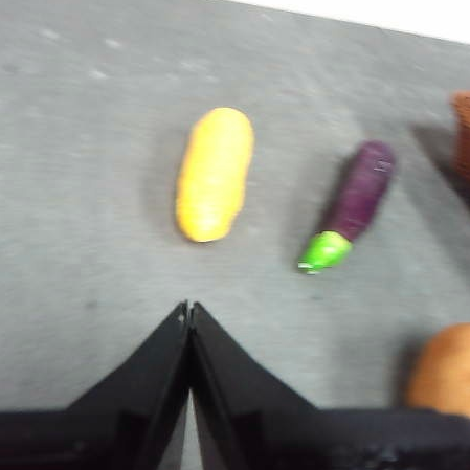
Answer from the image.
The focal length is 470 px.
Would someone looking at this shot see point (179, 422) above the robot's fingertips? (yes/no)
no
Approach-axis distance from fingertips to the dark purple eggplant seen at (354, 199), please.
8.5 in
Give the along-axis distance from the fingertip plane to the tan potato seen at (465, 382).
3.0 in
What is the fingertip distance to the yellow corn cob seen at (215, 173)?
7.9 in
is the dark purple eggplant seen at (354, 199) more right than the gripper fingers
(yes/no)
yes
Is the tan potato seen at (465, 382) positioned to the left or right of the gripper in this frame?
right
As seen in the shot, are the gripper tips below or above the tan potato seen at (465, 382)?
above
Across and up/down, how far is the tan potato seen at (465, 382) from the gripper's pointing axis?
right 5.3 in, down 3.3 in
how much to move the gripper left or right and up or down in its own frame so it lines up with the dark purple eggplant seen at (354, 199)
right 4.7 in, down 1.3 in
